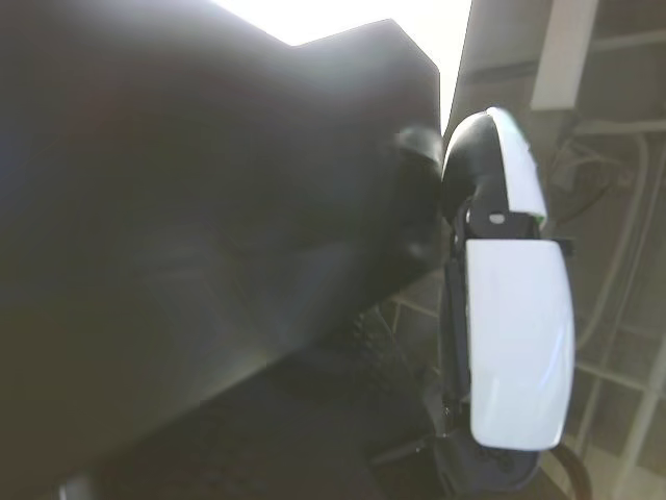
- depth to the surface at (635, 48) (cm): 159
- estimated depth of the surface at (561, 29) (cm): 166
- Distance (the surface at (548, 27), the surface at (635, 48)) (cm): 41
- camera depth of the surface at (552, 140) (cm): 184
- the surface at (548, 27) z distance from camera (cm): 169
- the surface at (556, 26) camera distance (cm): 167
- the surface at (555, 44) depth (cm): 169
